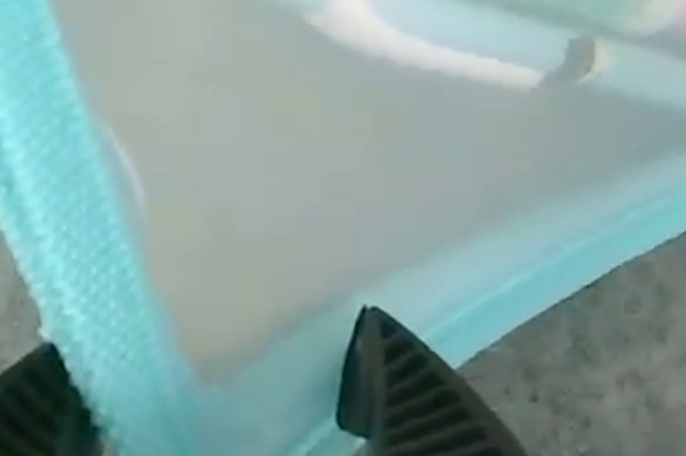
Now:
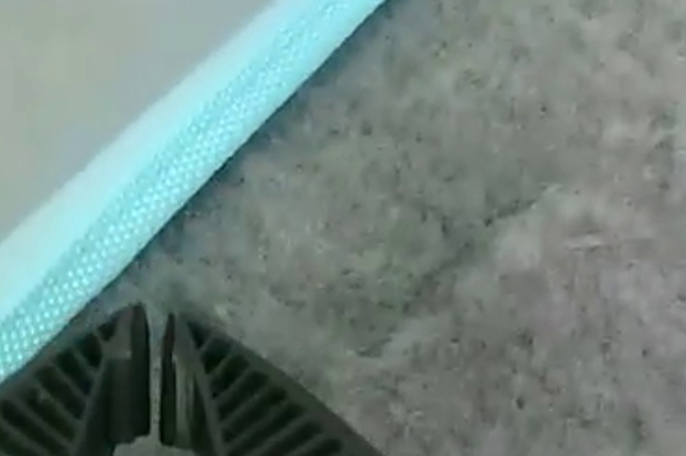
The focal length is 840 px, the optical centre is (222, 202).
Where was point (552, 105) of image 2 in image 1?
out of view
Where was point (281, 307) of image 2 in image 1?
out of view
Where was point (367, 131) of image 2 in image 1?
[532, 400]
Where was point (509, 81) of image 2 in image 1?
[671, 383]
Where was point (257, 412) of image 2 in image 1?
on the gripper
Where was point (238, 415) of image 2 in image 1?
on the gripper
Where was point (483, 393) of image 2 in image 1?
out of view
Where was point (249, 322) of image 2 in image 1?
out of view
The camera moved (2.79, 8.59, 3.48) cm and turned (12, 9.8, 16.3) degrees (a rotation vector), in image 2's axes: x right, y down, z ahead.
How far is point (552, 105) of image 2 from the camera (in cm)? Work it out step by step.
Match in image 1: out of view, so can't triangulate
Estimated depth ≈ 18.0 cm
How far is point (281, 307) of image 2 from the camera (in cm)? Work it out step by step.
Match in image 1: out of view, so can't triangulate
Estimated depth ≈ 15.6 cm
